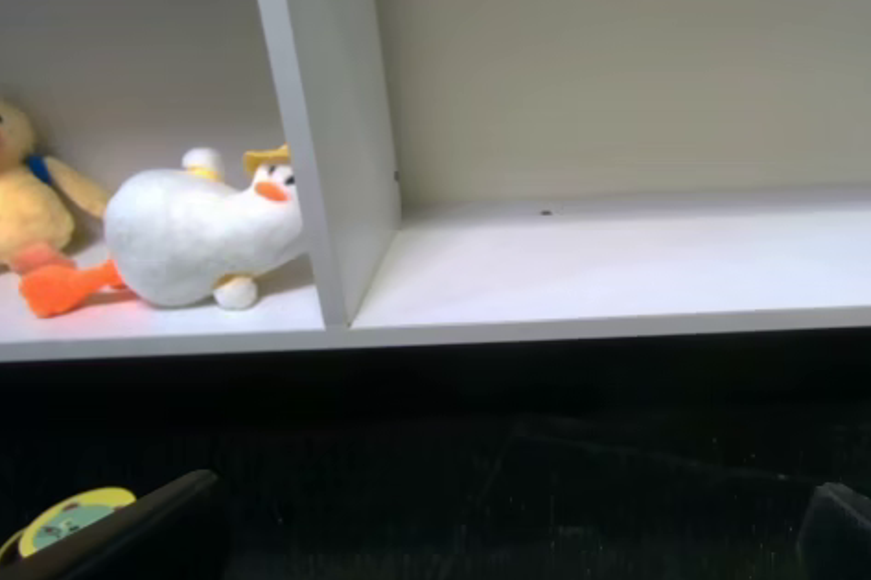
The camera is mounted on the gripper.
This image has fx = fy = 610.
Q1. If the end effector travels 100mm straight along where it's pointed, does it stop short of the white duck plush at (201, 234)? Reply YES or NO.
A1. YES.

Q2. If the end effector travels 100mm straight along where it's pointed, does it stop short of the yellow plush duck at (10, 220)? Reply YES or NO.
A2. YES.

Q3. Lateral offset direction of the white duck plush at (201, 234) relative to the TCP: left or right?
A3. Left.

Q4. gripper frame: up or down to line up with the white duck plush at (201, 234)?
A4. Down.

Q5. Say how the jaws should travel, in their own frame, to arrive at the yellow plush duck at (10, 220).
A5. Left by 329mm, down by 61mm and forward by 282mm.

